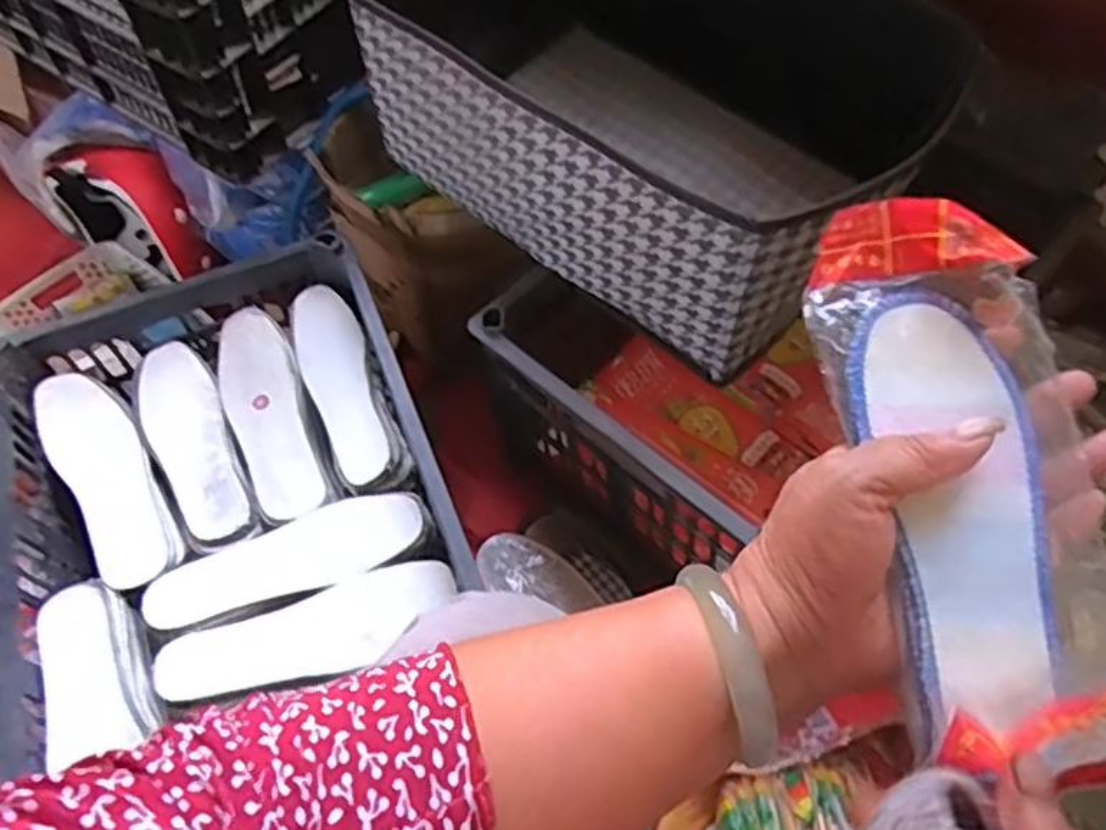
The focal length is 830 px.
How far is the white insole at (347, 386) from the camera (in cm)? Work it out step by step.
Edges: (313, 285), (365, 488)
Physical span ≈ 18.9 cm
Span in the image = √((365 − 313)² + (488 − 285)²) = 210 px
Depth = focal length × physical span ÷ span in the image = 830 × 18.9 ÷ 210 = 74.7 cm
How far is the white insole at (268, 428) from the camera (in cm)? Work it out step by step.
Edges: (238, 310), (298, 518)
Physical span ≈ 19.5 cm
Span in the image = √((298 − 238)² + (518 − 310)²) = 216 px
Depth = focal length × physical span ÷ span in the image = 830 × 19.5 ÷ 216 = 74.9 cm
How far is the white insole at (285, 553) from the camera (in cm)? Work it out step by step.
Edges: (142, 617), (426, 508)
Physical span ≈ 24.1 cm
Span in the image = √((426 − 142)² + (617 − 508)²) = 304 px
Depth = focal length × physical span ÷ span in the image = 830 × 24.1 ÷ 304 = 65.8 cm
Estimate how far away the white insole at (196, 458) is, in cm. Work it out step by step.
Edges: (161, 347), (222, 545)
Physical span ≈ 18.3 cm
Span in the image = √((222 − 161)² + (545 − 347)²) = 207 px
Depth = focal length × physical span ÷ span in the image = 830 × 18.3 ÷ 207 = 73.4 cm
